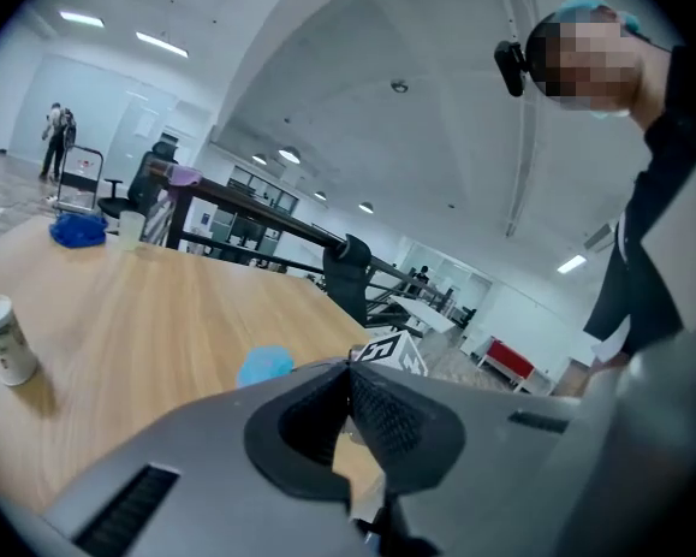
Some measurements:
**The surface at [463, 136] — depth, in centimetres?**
Estimated at 212.2 cm.

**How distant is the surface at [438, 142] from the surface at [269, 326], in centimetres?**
The distance is about 375.4 cm.

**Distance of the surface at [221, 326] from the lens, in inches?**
13.8 in, roughly.

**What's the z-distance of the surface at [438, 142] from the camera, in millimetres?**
I'd say 2558 mm.

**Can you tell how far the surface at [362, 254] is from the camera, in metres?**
Depth: 1.100 m.

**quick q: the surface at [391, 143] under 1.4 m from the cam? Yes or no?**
no

